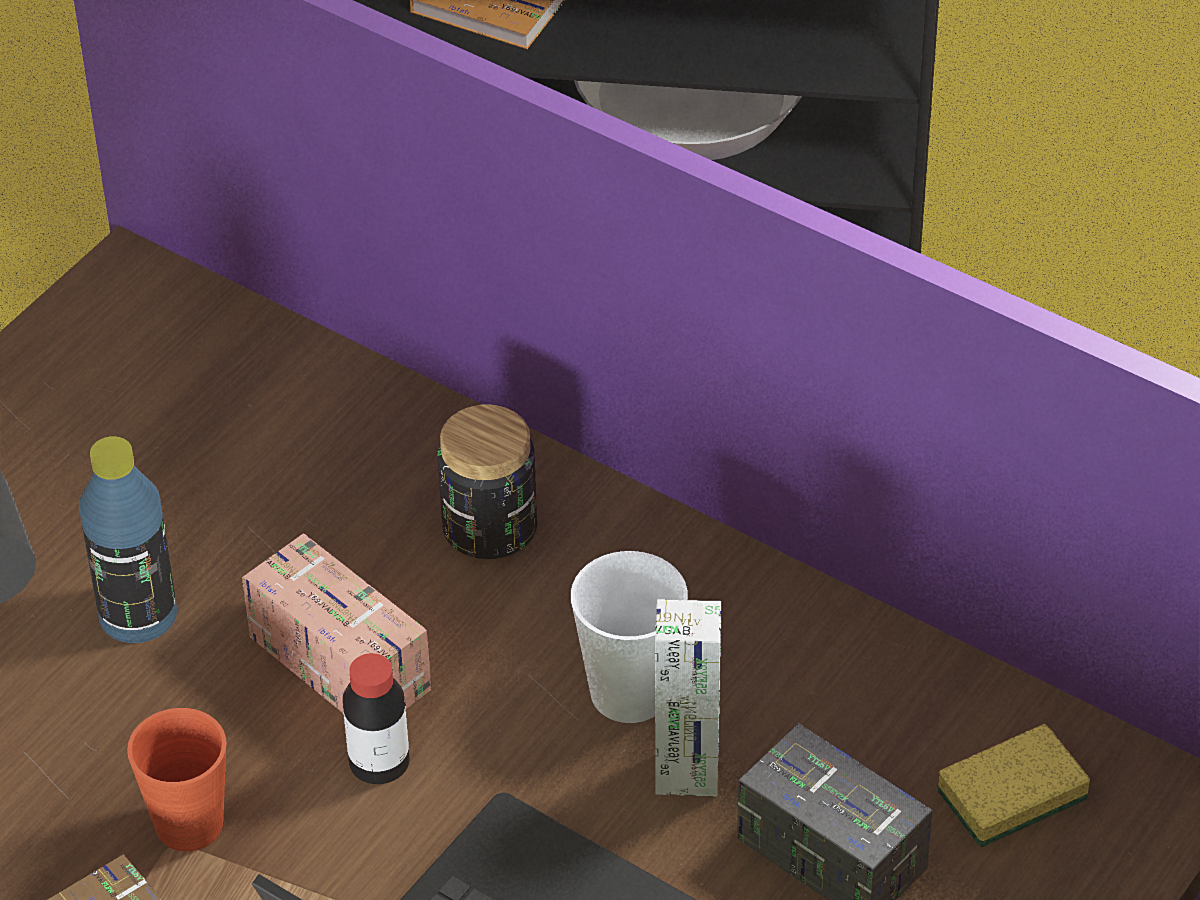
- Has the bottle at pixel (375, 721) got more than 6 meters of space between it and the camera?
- No
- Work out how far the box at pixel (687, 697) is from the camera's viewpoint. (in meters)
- Estimated at 2.46 meters.
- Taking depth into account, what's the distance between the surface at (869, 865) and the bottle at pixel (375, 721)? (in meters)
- It comes to 0.36 meters.
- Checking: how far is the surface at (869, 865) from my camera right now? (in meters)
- It's 2.42 meters away.
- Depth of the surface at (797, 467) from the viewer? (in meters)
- Somewhere near 2.62 meters.
